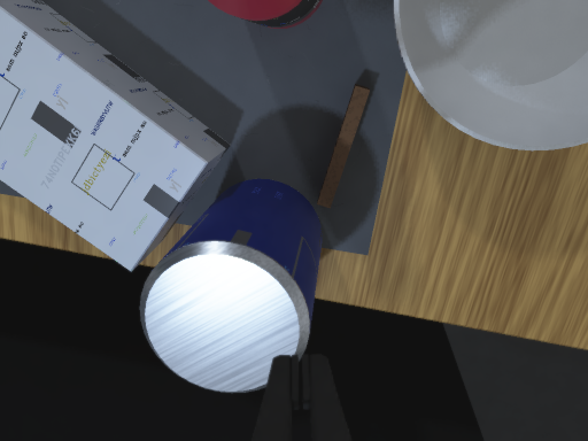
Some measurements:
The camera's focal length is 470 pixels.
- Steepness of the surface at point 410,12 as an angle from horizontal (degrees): 52 deg
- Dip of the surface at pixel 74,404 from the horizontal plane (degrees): 90 deg
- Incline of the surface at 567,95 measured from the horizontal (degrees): 42 deg
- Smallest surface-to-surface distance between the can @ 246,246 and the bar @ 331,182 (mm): 6 millimeters
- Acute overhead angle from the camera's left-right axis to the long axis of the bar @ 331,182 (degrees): 74 deg
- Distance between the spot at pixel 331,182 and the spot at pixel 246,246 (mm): 93 millimeters
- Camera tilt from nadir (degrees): 20 deg
